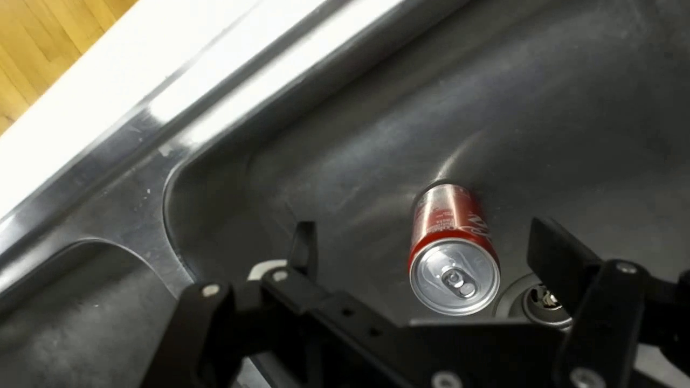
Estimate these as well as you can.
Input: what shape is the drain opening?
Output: round
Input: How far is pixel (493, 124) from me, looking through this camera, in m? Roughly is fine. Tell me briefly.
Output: Looks like 0.31 m.
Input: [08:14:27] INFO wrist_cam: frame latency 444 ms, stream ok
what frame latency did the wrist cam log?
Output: 444 ms
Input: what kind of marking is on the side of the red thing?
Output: white lettering
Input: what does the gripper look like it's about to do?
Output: pick up a can from the sink
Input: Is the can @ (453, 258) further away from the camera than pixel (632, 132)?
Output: no
